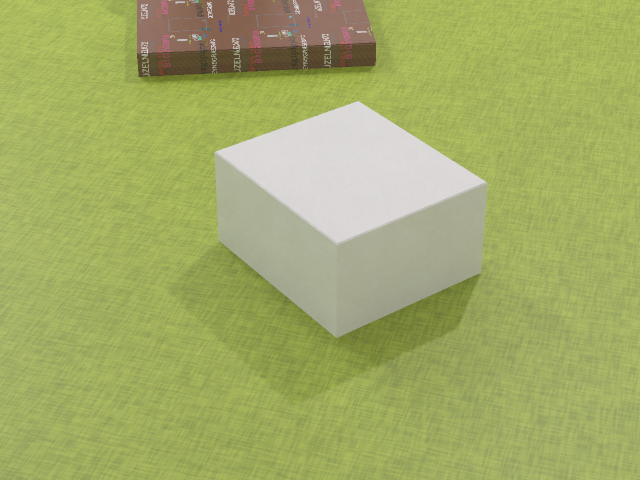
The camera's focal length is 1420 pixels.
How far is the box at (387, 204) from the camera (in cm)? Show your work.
Real span ≈ 15.6 cm
Edges: (239, 257), (473, 174)
Apparent span = sqrt((473 - 239)^2 + (257 - 174)^2) = 248 px
Distance from the camera = focal length * real span / apparent span = 1420 * 15.6 / 248 = 89.3 cm
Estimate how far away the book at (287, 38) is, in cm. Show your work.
Real span ≈ 18.6 cm
Edges: (137, 38), (374, 38)
Apparent span = 374 - 137 = 237 px
Distance from the camera = focal length * real span / apparent span = 1420 * 18.6 / 237 = 111.4 cm
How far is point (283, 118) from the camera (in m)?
1.05
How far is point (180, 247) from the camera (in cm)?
90.7
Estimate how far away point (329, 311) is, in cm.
82.4
